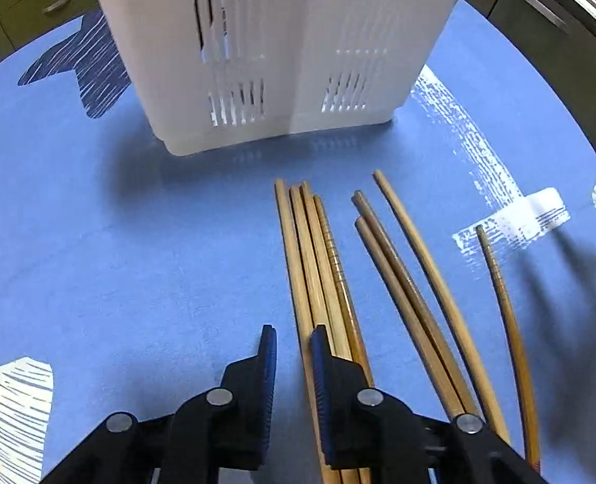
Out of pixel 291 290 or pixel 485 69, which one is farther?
pixel 485 69

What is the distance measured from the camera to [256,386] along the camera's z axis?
79 millimetres

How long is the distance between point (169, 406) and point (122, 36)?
0.146 meters

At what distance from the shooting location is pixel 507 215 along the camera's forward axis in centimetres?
16.9

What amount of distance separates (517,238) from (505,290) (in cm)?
3.8

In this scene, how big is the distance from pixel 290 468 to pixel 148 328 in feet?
0.289

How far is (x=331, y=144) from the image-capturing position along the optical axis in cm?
17.2

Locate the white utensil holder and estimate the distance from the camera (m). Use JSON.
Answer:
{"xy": [285, 30], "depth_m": 0.100}

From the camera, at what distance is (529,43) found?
1.455 feet

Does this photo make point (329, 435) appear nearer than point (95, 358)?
Yes

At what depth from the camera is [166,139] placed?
0.469ft

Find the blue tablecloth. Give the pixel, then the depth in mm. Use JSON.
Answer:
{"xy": [112, 255], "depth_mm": 139}

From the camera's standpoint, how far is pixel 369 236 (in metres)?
0.153

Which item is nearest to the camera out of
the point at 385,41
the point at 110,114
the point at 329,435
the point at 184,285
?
the point at 329,435

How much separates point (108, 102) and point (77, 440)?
7.88 inches

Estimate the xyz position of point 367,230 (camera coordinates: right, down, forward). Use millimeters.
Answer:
(33, -6, 154)

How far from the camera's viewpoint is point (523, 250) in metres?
0.162

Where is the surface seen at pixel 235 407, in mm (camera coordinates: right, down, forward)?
(-15, 40, 69)

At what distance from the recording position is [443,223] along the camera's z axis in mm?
161
